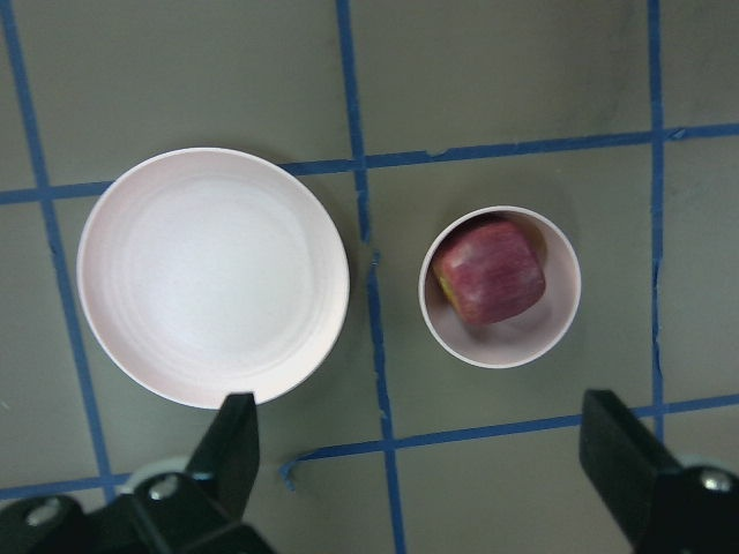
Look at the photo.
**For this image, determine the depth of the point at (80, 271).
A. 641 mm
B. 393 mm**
B

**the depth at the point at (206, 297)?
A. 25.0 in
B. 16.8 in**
B

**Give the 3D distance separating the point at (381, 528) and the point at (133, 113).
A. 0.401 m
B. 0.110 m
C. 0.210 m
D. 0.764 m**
A

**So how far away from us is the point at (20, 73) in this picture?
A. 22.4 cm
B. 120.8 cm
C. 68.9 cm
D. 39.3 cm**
D

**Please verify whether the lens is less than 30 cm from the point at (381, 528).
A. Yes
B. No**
B

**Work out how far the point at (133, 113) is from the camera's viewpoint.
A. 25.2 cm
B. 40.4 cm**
B

